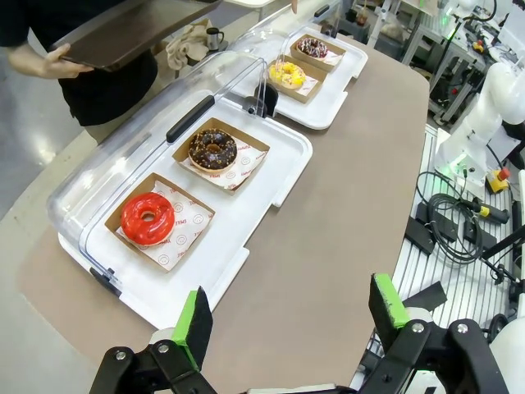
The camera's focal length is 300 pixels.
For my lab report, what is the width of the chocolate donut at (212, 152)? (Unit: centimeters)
9.1 centimeters or so.
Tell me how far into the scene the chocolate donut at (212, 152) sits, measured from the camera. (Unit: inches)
About 21.5 inches.
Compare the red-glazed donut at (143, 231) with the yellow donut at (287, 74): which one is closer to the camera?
Looks like the red-glazed donut.
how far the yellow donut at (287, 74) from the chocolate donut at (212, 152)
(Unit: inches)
Looks like 12.6 inches.
